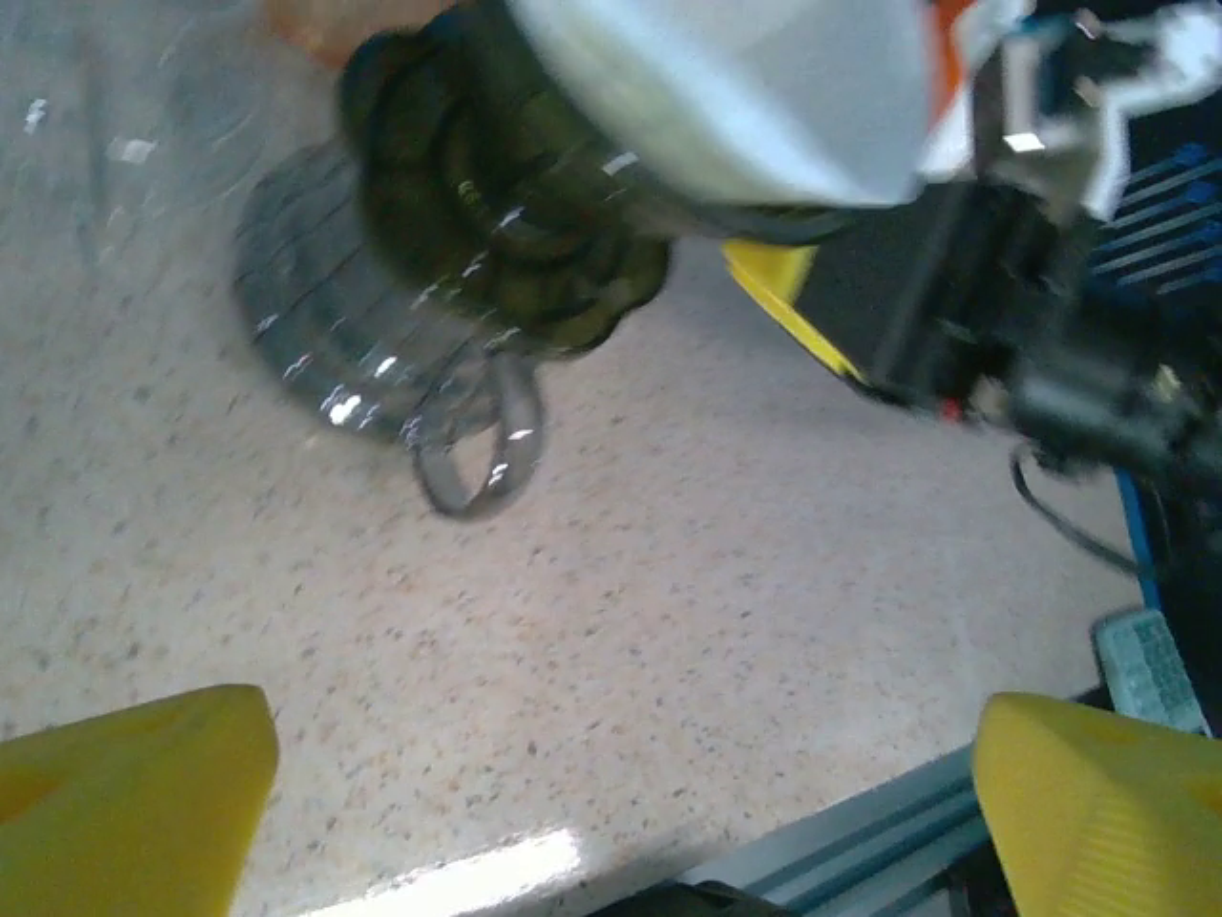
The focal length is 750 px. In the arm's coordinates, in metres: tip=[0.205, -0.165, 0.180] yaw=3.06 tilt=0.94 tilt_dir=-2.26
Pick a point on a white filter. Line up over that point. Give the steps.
White filter: pixel (745, 96)
Where the gripper would land: (277, 682)
Offset right in the picture ≈ 0.012 m
Offset up in the picture ≈ 0.090 m
Picture right, in the arm's axes = (cos(yaw), sin(yaw)) = (cos(3.06), sin(3.06)) = (-0.997, 0.082)
Picture up, in the arm's axes = (-sin(yaw), cos(yaw)) = (-0.082, -0.997)
Move = offset right × picture right + offset up × picture up = 0.012 × (-0.997, 0.082) + 0.090 × (-0.082, -0.997) = (-0.019, -0.089) m
Goal = tip + move = (0.205, -0.165) + (-0.019, -0.089) = (0.186, -0.254) m
Distance to move = √((-0.019)² + (-0.089)²) = 0.091 m
Lined up before moving (within 0.02 m)? 0.091 ≥ 0.02, so no
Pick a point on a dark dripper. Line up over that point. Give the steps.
Dark dripper: pixel (497, 211)
Where the gripper would land: (277, 682)
Offset right in the picture ≈ 0.014 m
Offset up in the picture ≈ 0.115 m
Picture right, in the arm's axes = (cos(yaw), sin(yaw)) = (cos(3.06), sin(3.06)) = (-0.997, 0.082)
Picture up, in the arm's axes = (-sin(yaw), cos(yaw)) = (-0.082, -0.997)
Move = offset right × picture right + offset up × picture up = 0.014 × (-0.997, 0.082) + 0.115 × (-0.082, -0.997) = (-0.023, -0.114) m
Goal = tip + move = (0.205, -0.165) + (-0.023, -0.114) = (0.182, -0.279) m
Distance to move = √((-0.023)² + (-0.114)²) = 0.116 m
Lined up before moving (within 0.02 m)? 0.116 ≥ 0.02, so no
